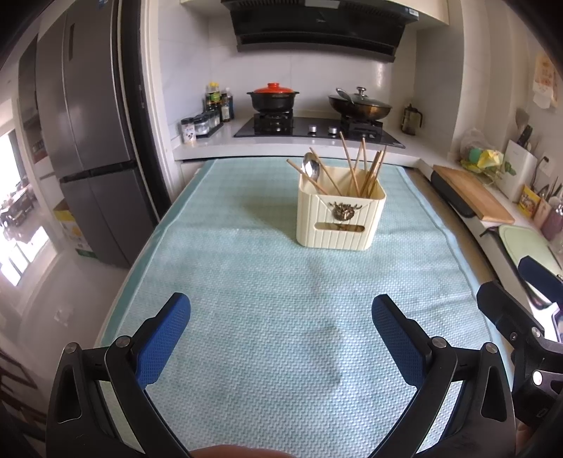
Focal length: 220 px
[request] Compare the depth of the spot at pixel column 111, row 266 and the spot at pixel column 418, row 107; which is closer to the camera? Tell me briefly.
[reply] The spot at pixel column 418, row 107, by the look of it.
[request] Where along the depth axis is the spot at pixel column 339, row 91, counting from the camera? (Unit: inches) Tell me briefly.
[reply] 24.6 in from the camera.
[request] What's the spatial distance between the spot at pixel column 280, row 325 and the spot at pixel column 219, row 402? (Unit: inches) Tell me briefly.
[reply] Around 6.0 in, point to point.
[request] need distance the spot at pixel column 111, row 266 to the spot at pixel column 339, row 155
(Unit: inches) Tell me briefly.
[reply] I'd say 68.2 in.
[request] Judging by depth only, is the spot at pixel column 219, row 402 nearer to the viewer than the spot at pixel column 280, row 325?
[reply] yes
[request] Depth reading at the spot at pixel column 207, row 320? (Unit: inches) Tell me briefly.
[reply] Approximately 12.4 in.
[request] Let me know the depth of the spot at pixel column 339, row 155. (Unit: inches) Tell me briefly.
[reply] The camera is 29.8 in from the spot at pixel column 339, row 155.
